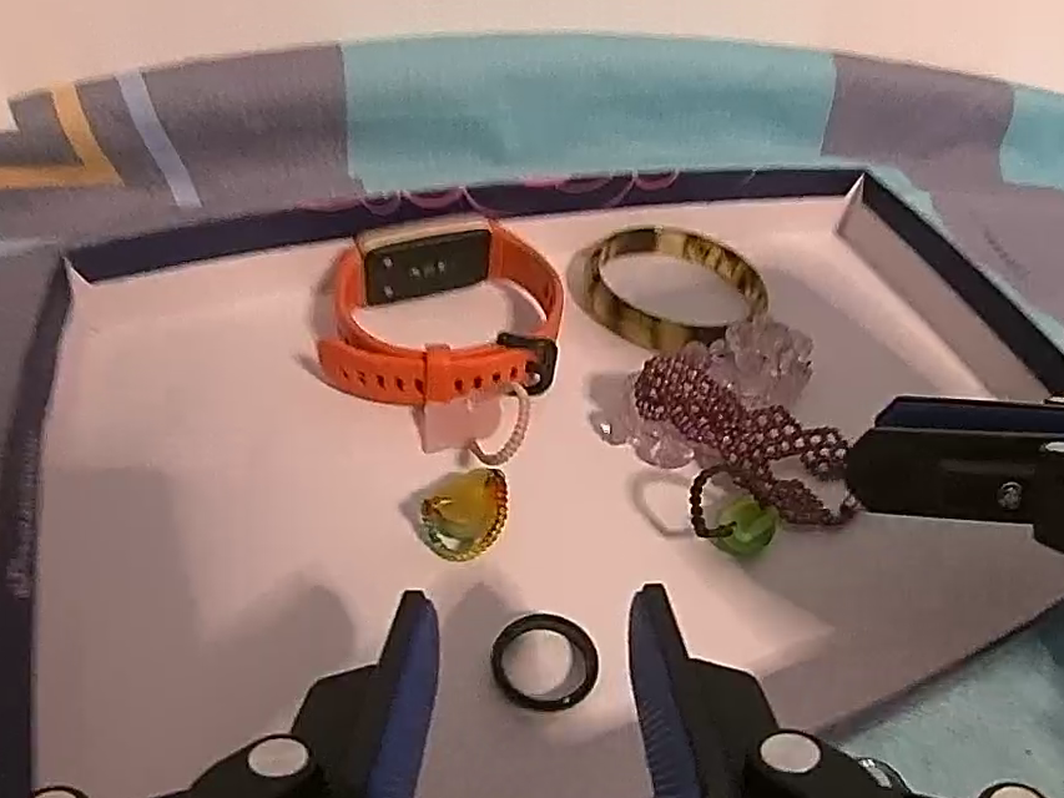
Input: What depth does the camera see the orange watch at? A rough figure will do.
Output: approx. 23 cm
Input: Not the length, the width: how wide is the yellow pendant? A rough figure will do.
Output: approx. 2 cm
Input: What's the range from the camera to the yellow pendant? A rough figure will do.
Output: approx. 17 cm
Input: In the actual world, the yellow pendant at (464, 514) is how far from the orange watch at (409, 261)? A rough figure will do.
Output: approx. 9 cm
